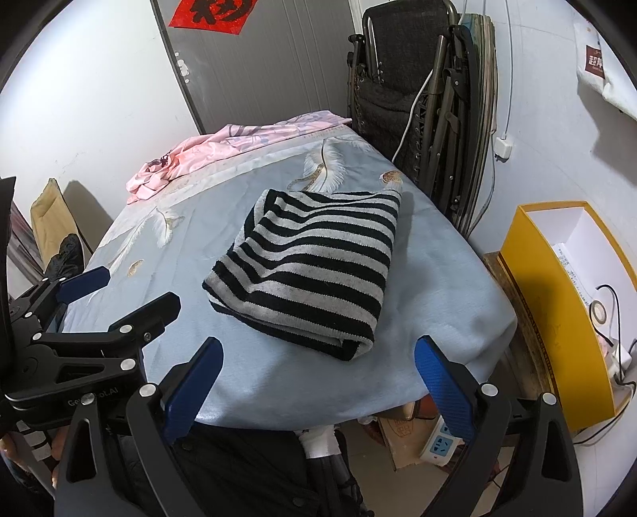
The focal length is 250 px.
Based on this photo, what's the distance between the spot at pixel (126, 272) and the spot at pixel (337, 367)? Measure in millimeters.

535 mm

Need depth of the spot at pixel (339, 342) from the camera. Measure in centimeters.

23 cm

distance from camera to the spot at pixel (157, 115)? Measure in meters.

0.77 m

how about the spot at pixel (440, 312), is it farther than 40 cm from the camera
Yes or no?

no

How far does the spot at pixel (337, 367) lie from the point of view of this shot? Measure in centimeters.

23 cm

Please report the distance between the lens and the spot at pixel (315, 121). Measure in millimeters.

759 mm

